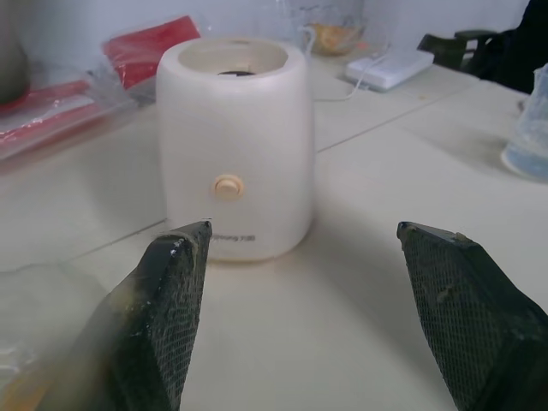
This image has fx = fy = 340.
Tell which is farther away: the point at (53, 98) or the point at (241, 95).
(1) the point at (241, 95)
(2) the point at (53, 98)
Answer:
2
Checking: how far is the point at (241, 95) from the point at (265, 118)?
(1) 90 mm
(2) 21 mm
(3) 10 mm
(4) 44 mm
Answer:
2
Camera-to-point at (119, 116) range?
(1) 316 mm
(2) 455 mm
(3) 220 mm
(4) 153 mm
Answer:
2
is the point at (265, 118) behind the point at (22, 166) depth-wise
(1) Yes
(2) No
Answer:
2
Calculate the distance from the point at (210, 82) to the point at (503, 149).
(1) 242 mm
(2) 402 mm
(3) 146 mm
Answer:
2
What's the straight distance from the point at (22, 166) over to the point at (119, 116)?
(1) 254 mm
(2) 131 mm
(3) 491 mm
(4) 949 mm
Answer:
2
Estimate how far from the lens the point at (503, 149) is.
(1) 250 mm
(2) 731 mm
(3) 427 mm
Answer:
3
How far from the camera would you say the point at (210, 82) is?
(1) 531 mm
(2) 208 mm
(3) 333 mm
Answer:
2
